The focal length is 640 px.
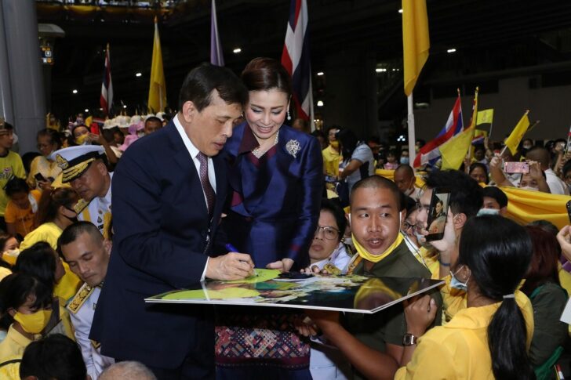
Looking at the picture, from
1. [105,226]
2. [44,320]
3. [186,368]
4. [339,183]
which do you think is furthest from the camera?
[339,183]

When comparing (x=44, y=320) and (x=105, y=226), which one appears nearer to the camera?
(x=44, y=320)

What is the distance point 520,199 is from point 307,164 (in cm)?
378

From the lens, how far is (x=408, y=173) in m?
7.61

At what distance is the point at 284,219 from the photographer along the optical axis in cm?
330

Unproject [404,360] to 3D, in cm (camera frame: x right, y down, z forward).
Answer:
(48, 70, 261)

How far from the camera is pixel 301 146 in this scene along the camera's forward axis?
333 cm

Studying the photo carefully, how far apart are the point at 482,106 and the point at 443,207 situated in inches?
984

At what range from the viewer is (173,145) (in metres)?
2.71

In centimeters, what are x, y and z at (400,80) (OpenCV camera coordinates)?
(564, -539, 3145)

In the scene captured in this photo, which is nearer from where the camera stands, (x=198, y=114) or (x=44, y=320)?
(x=198, y=114)

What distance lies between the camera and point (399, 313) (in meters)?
2.67

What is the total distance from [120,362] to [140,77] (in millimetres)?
36186

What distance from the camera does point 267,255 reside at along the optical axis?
128 inches

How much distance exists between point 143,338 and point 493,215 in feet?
4.96

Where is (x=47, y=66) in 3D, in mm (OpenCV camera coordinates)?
(-6653, -3464, 17922)

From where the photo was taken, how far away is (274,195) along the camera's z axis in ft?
10.8

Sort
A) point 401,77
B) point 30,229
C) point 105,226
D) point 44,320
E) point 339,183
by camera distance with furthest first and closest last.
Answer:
1. point 401,77
2. point 339,183
3. point 30,229
4. point 105,226
5. point 44,320

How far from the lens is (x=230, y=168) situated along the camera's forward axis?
10.8 ft

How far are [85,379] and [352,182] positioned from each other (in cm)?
623

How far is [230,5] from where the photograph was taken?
2248 cm

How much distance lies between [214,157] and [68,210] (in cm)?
299

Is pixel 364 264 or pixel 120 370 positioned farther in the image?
pixel 364 264
